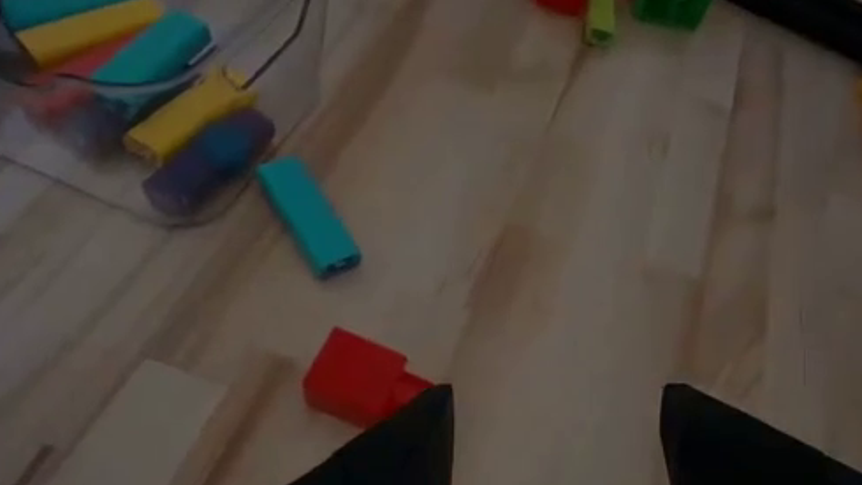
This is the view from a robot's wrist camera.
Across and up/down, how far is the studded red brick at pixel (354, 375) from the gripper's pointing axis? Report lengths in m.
Shift 0.083 m to the left and 0.059 m down.
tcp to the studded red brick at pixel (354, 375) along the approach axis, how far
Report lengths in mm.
Close to 139 mm.
